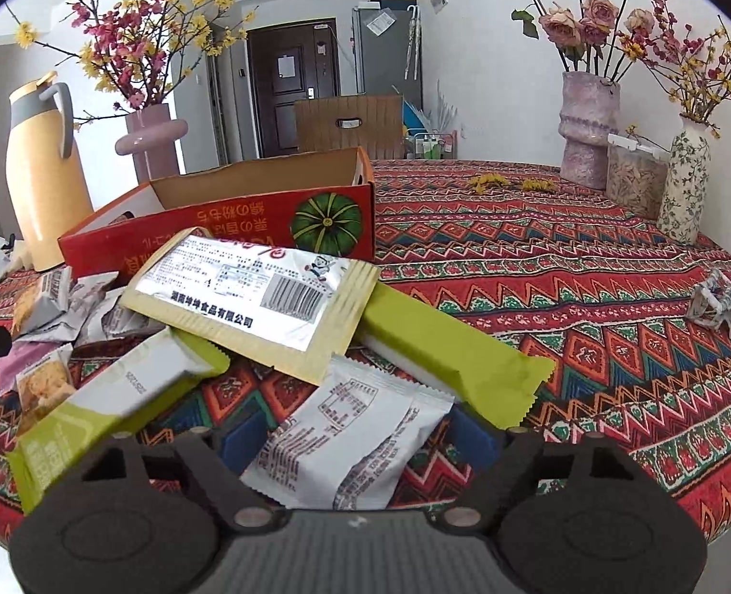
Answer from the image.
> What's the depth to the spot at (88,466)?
0.06 metres
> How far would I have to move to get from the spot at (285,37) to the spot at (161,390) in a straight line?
5.03 metres
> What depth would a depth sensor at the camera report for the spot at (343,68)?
3.99 metres
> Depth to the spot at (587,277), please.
0.28 metres
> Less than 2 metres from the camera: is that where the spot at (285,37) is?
No
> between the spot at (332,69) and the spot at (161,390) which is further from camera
The spot at (332,69)
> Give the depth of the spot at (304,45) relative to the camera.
3.81 metres
